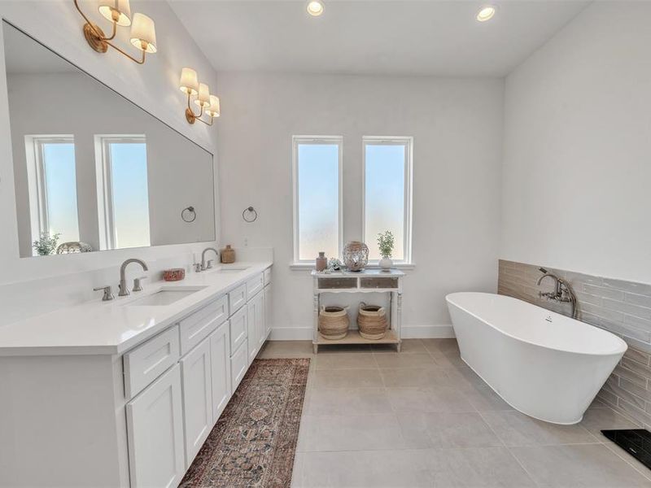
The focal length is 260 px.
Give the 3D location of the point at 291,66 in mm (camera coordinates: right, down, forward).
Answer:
(-347, -1898, 2768)

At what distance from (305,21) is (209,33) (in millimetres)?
894

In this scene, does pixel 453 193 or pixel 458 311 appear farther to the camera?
pixel 453 193

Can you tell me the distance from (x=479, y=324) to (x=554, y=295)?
75 centimetres

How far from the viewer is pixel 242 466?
146cm

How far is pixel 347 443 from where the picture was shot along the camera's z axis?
156 cm

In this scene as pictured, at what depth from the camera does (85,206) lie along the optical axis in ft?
4.52

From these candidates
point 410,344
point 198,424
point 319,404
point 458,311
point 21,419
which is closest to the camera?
point 21,419

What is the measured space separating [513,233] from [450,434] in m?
2.20

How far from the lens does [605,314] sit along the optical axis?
5.84 ft

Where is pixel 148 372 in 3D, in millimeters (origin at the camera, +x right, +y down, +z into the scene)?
(-689, 505, 1052)

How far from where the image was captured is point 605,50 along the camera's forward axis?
1.77m

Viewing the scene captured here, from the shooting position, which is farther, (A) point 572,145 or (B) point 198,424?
(A) point 572,145

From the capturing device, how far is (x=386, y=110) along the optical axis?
2.91m

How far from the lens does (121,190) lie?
1625 millimetres

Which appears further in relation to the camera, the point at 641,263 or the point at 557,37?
the point at 557,37

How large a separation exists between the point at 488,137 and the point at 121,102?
3427 mm

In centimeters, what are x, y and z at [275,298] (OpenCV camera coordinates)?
(-57, 64, 303)

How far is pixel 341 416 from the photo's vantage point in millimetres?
1785

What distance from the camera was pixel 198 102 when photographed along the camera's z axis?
2310 mm

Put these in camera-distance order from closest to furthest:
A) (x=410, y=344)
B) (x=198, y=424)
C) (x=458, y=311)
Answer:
1. (x=198, y=424)
2. (x=458, y=311)
3. (x=410, y=344)

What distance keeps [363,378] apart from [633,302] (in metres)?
2.01

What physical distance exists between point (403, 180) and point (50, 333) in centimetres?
301
